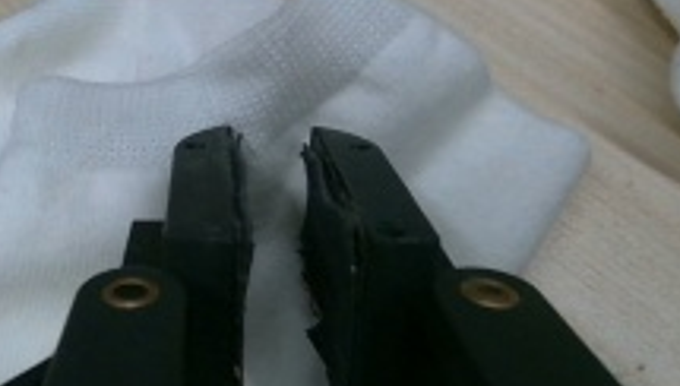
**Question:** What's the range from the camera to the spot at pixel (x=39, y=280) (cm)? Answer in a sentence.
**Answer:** The distance from the camera to the spot at pixel (x=39, y=280) is 8.7 cm.

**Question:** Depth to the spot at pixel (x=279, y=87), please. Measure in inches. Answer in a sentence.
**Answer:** The spot at pixel (x=279, y=87) is at a depth of 3.8 in.

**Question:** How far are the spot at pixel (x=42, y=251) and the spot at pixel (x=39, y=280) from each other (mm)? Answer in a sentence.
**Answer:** A straight line from the spot at pixel (x=42, y=251) to the spot at pixel (x=39, y=280) would be 4 mm long.

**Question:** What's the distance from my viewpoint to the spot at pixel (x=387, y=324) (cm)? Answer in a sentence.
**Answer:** The distance between the lens and the spot at pixel (x=387, y=324) is 7.5 cm.

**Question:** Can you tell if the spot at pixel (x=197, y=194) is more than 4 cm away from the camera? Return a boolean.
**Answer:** True

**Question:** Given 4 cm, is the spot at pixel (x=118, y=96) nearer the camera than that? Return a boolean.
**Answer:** False

